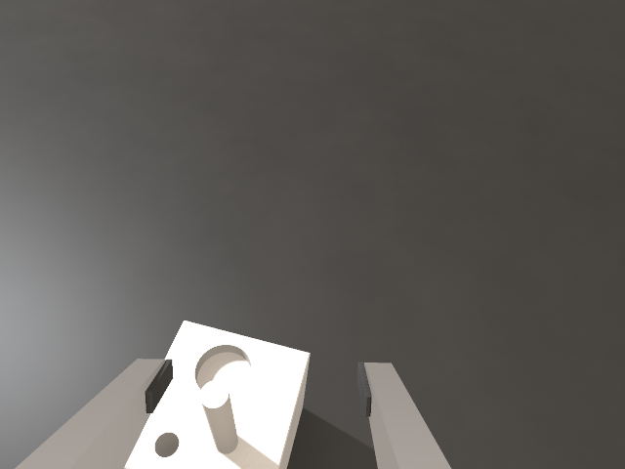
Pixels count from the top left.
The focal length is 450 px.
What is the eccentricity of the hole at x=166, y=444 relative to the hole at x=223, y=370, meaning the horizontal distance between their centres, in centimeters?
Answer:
3.7 centimeters
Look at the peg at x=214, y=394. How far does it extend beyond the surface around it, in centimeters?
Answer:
5.1 centimeters
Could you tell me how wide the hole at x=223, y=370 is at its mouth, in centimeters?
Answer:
2.5 centimeters
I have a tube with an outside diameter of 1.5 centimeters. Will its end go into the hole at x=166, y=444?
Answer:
Nope
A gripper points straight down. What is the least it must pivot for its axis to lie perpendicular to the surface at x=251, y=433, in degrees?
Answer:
0°
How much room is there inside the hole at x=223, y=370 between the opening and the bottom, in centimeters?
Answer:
0.8 centimeters
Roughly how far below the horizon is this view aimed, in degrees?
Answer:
49°
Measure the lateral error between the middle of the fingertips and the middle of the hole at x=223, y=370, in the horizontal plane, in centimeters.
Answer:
4.4 centimeters
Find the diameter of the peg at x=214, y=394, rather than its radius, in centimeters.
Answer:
0.9 centimeters
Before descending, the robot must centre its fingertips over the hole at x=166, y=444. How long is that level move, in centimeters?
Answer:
4.1 centimeters
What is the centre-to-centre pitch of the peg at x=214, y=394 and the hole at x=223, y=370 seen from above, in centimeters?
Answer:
3.1 centimeters
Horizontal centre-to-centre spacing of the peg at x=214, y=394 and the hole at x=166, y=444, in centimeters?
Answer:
2.4 centimeters
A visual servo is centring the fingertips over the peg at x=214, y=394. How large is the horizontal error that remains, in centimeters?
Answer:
1.9 centimeters
